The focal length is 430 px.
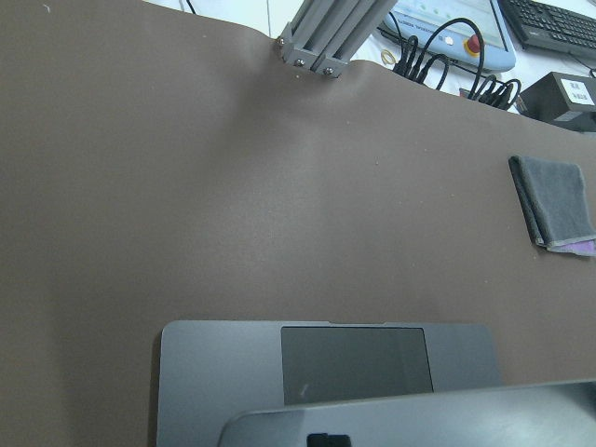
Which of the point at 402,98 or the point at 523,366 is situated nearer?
the point at 523,366

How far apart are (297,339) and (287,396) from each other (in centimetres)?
4.0

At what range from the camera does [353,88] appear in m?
0.456

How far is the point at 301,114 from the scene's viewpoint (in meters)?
0.412

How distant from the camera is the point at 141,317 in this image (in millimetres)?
286

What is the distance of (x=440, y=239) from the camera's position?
43.9 centimetres

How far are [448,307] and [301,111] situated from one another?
9.21 inches

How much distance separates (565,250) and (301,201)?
0.354 metres

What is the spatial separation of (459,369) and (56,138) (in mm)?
371

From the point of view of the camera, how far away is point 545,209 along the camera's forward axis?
0.521m

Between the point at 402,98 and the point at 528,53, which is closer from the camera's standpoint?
the point at 402,98

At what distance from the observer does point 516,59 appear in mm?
844

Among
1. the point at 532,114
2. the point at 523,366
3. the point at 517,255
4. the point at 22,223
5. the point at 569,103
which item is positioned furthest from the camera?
the point at 532,114

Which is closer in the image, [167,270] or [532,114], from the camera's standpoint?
[167,270]

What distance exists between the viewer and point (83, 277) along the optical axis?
0.916 feet

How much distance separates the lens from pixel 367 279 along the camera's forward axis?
381 millimetres

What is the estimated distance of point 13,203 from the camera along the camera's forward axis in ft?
0.905

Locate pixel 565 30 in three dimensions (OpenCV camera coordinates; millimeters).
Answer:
(575, -421, 926)

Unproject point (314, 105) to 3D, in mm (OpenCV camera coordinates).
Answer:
(15, -118, 424)

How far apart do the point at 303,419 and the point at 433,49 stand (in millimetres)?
631

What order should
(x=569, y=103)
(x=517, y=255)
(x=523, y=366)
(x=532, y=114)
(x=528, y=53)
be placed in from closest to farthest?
(x=523, y=366) → (x=517, y=255) → (x=569, y=103) → (x=532, y=114) → (x=528, y=53)

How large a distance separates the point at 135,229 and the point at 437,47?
0.581 meters

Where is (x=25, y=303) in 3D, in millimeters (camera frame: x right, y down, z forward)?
(-164, 46, 260)
